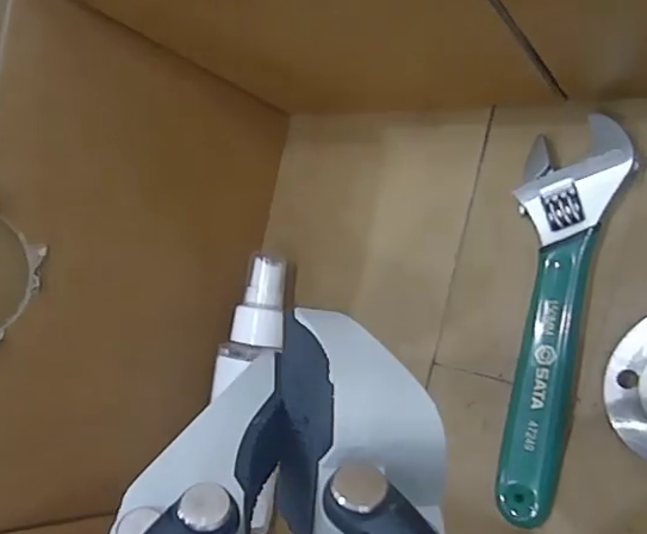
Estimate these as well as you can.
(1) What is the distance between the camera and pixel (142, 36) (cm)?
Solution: The camera is separated from pixel (142, 36) by 25.0 centimeters.
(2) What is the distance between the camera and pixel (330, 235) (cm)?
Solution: The camera is separated from pixel (330, 235) by 29.5 centimeters.
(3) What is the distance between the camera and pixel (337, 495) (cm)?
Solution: The camera is separated from pixel (337, 495) by 7.7 centimeters.
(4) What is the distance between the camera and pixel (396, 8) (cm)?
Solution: The camera is separated from pixel (396, 8) by 19.2 centimeters.
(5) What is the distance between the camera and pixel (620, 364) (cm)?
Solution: The camera is separated from pixel (620, 364) by 19.6 centimeters.
